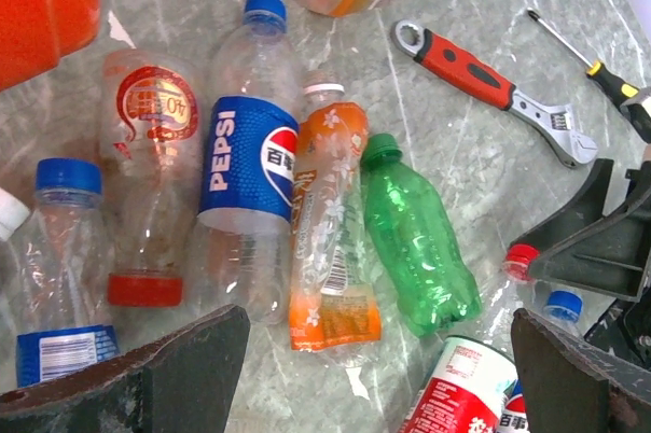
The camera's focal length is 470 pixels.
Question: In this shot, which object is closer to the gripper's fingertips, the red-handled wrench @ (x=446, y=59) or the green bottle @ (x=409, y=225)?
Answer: green bottle

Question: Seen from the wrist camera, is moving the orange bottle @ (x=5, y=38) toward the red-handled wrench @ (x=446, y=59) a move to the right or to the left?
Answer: right

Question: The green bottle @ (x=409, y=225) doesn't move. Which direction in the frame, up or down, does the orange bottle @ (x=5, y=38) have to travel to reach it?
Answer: down

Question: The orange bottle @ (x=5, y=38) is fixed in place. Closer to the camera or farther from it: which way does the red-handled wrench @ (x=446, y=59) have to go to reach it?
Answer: closer

